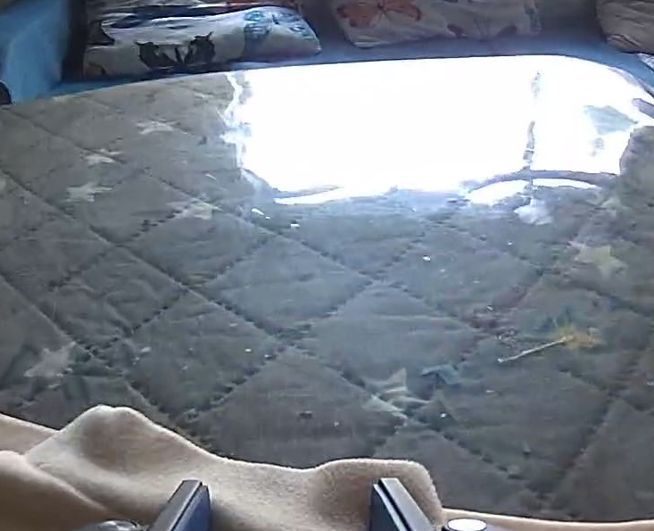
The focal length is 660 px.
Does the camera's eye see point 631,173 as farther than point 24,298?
Yes

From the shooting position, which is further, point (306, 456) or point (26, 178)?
point (26, 178)

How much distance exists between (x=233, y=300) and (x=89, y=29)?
165.3cm

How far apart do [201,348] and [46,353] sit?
2.49 inches

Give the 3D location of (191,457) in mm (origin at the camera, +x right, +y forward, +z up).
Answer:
(-38, 178, -54)

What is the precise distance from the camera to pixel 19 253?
30.7 cm

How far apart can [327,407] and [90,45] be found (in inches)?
63.50

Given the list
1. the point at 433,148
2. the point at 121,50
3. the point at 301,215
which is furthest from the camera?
the point at 121,50

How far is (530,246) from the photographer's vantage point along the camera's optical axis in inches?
11.49

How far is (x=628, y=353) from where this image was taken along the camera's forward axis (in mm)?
233

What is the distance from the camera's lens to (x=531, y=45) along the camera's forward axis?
1718 millimetres

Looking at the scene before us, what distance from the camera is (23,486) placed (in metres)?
0.15

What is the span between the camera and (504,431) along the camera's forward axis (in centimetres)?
20.5

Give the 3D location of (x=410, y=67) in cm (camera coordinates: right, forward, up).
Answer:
(6.6, 50.3, 15.6)

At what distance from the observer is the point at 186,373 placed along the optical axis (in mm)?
232

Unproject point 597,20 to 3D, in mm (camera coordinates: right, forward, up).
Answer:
(867, 1903, 798)

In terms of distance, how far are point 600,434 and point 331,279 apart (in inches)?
4.95

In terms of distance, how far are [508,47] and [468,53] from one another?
0.14 metres

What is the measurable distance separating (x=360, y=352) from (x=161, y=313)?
8.3 cm

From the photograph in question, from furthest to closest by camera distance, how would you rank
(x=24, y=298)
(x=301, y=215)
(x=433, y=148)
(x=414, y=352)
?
(x=433, y=148), (x=301, y=215), (x=24, y=298), (x=414, y=352)

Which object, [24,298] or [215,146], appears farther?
[215,146]

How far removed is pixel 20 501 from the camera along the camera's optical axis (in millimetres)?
148

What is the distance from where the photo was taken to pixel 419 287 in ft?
0.88
